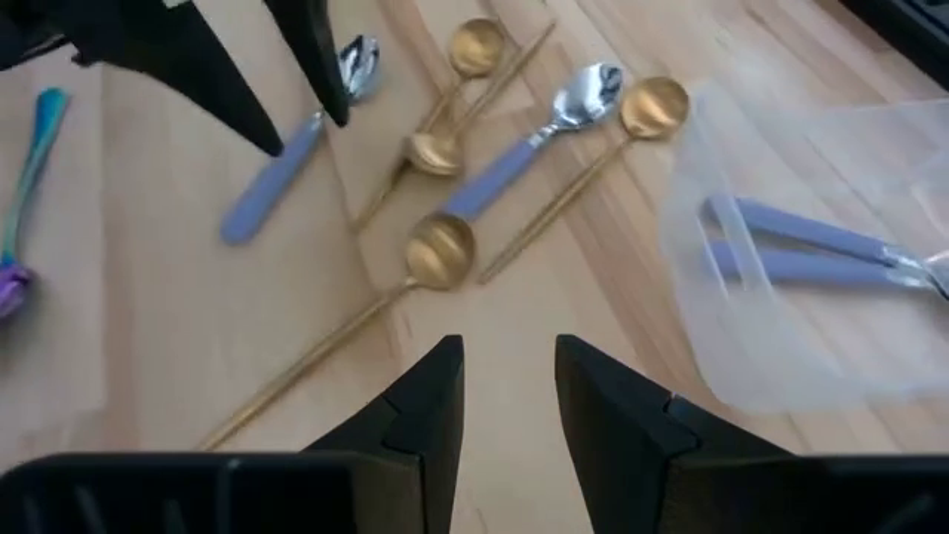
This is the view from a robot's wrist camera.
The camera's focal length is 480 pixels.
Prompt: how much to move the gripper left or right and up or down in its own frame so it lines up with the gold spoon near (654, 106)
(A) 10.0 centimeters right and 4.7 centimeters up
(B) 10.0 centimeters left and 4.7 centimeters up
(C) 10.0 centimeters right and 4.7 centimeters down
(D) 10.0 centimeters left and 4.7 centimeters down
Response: A

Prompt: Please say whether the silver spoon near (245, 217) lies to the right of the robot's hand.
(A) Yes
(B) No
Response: B

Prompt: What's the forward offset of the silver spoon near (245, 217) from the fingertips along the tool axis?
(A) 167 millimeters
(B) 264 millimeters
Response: A

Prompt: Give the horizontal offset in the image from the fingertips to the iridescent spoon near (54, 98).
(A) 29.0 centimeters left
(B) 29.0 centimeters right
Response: A

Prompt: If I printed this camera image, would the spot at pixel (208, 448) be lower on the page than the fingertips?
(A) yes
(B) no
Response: A

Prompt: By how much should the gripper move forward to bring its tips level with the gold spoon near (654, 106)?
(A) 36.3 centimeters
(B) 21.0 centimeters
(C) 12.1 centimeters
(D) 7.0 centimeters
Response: B

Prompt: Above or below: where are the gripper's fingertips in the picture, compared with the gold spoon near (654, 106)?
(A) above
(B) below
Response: B

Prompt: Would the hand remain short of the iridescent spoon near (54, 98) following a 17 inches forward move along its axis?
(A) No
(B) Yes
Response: A

